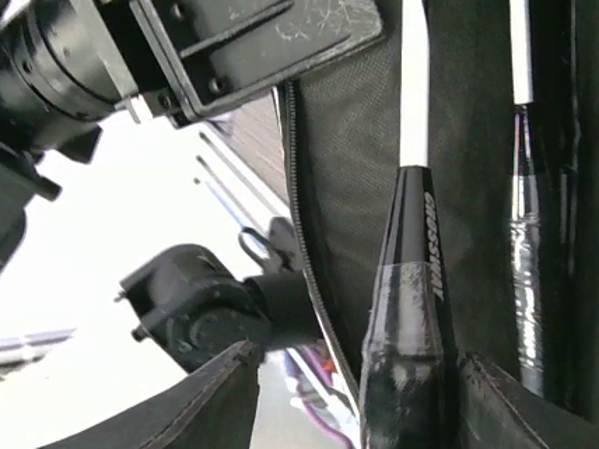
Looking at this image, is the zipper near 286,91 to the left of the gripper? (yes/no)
yes
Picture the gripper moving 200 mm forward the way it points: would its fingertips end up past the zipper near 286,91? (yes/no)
yes
